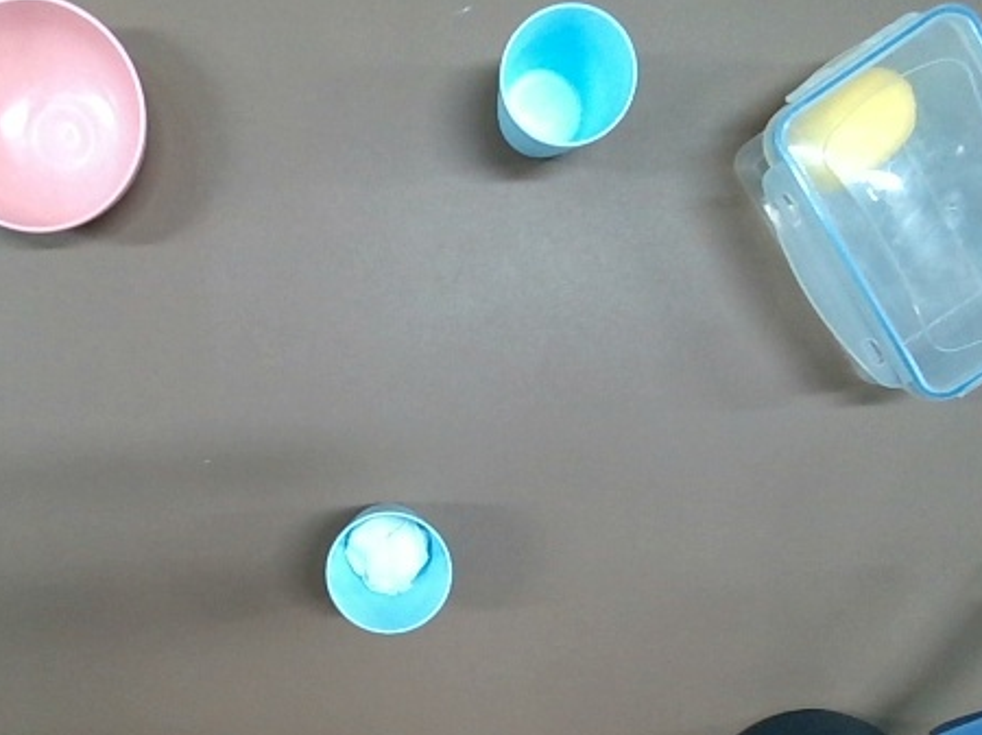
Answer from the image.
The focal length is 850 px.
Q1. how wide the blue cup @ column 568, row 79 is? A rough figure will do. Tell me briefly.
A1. It's about 8 centimeters across.

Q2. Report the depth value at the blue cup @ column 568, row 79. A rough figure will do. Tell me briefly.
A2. Around 54 centimeters.

